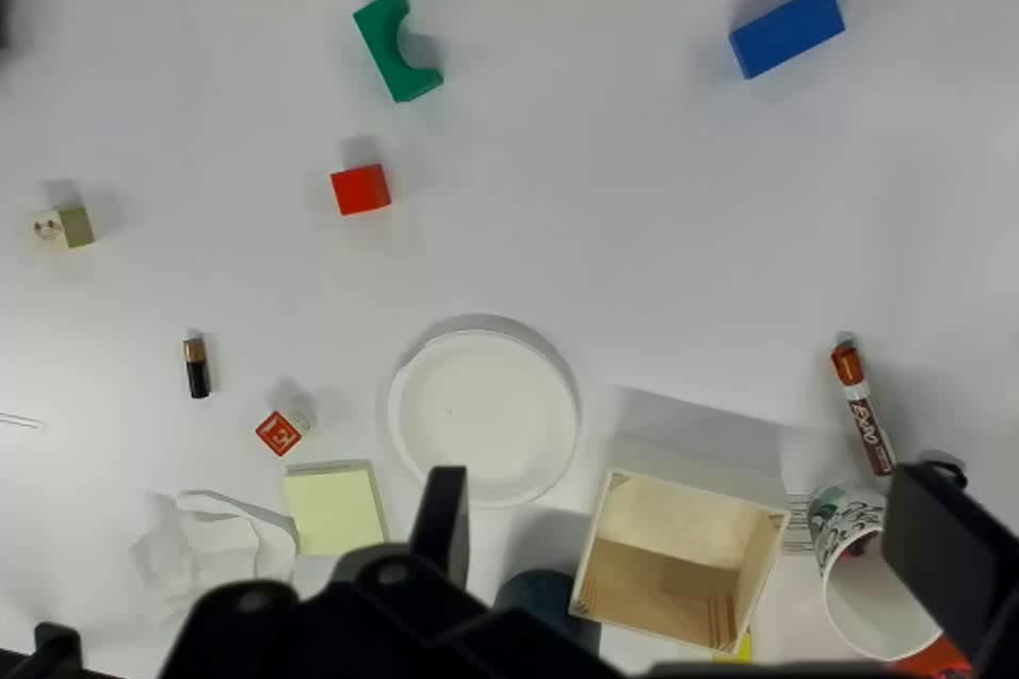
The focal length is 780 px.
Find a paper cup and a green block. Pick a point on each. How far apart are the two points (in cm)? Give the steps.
Paper cup: pixel (886, 627), depth ≈ 54.1 cm
Green block: pixel (413, 83), depth ≈ 51.3 cm
Gap across the image ≈ 48.8 cm
Depth gap = 54.1 − 51.3 = 2.8 cm
Total distance = √(gap across the image² + depth gap²) = √(48.8² + 2.8²) = 48.9 cm
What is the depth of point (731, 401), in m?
0.59
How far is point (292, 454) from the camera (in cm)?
67.0
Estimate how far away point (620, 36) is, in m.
0.51
